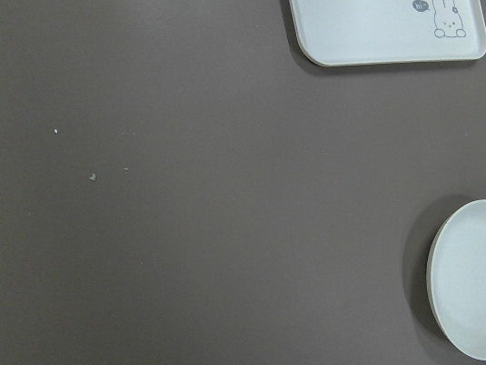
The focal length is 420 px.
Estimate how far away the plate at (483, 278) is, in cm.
52.0
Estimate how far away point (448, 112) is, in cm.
56.6
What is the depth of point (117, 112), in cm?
38.5
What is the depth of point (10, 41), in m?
0.353
